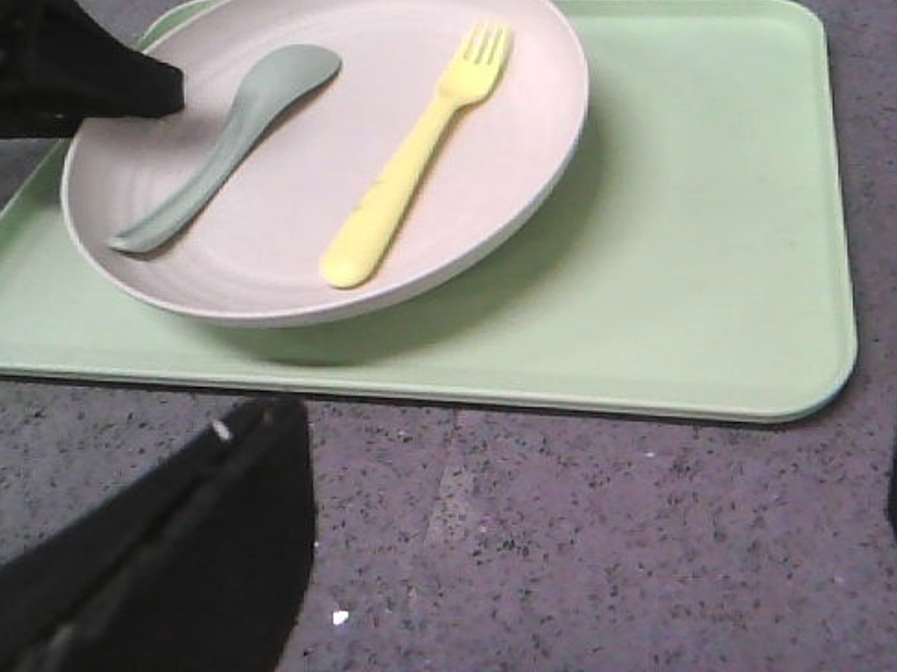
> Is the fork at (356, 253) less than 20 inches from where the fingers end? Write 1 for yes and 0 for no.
1
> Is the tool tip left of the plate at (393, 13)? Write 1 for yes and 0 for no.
0
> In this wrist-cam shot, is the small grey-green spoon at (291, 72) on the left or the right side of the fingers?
Left
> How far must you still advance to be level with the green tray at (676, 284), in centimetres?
23.9 centimetres
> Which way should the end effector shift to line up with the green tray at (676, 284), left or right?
Right
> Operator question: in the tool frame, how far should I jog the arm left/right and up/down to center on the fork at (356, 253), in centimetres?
Left by 10.0 centimetres / down by 8.3 centimetres
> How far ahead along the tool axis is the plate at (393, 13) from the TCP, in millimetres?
396 millimetres
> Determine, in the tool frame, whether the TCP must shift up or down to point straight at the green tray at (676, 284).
Down
